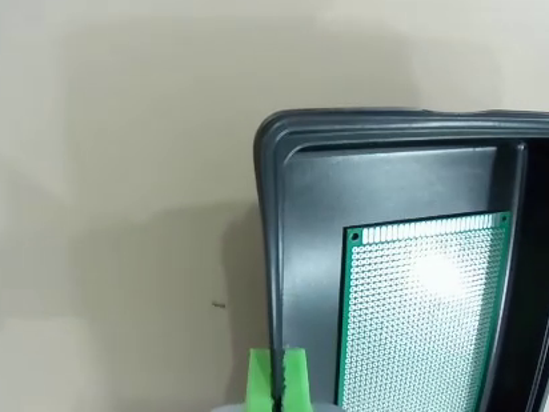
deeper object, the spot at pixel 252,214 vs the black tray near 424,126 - The spot at pixel 252,214.
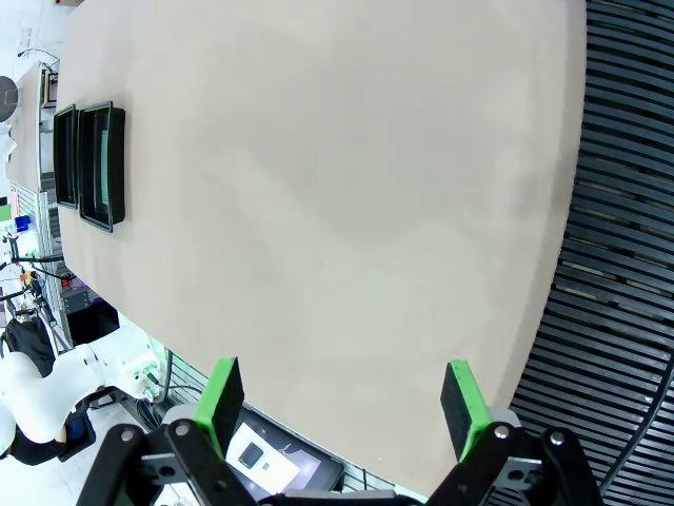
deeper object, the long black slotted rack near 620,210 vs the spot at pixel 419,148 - The spot at pixel 419,148.
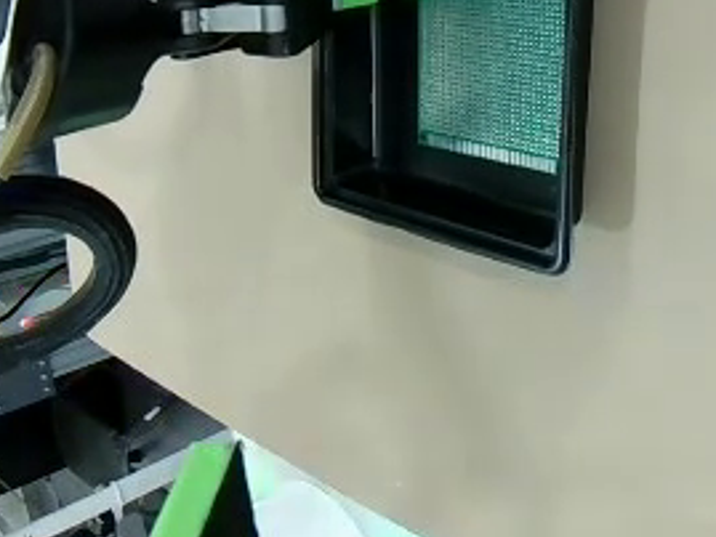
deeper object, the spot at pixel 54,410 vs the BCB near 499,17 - The spot at pixel 54,410.
